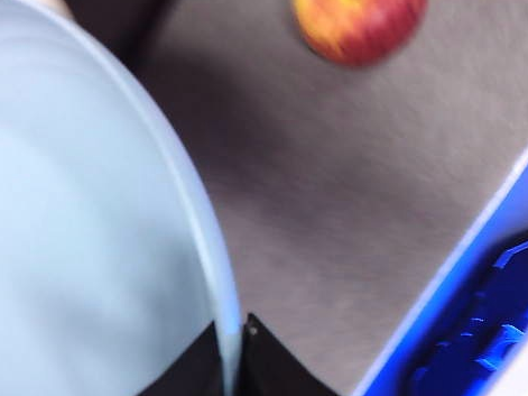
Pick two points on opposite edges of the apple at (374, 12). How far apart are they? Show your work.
Actual size ≈ 7.5 cm
Opposite edges: (293, 12), (424, 12)
Size in the image = 424 - 293 = 131 px
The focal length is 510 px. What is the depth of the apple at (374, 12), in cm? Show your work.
Depth = focal length * actual size / size in the image = 510 * 7.5 / 131 = 29.2 cm
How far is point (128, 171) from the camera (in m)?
0.152
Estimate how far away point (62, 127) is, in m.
0.166
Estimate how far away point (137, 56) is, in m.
0.375
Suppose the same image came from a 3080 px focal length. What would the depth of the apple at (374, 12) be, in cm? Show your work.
Depth = focal length * actual size / size in the image = 3080 * 7.5 / 131 = 176.3 cm
